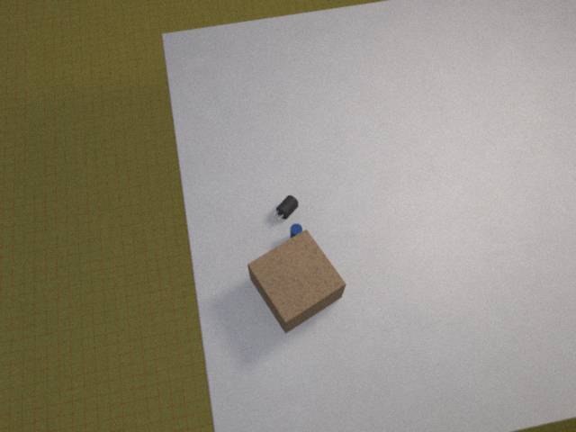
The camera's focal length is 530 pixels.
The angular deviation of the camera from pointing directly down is 25°.
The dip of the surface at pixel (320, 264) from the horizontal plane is 0°.
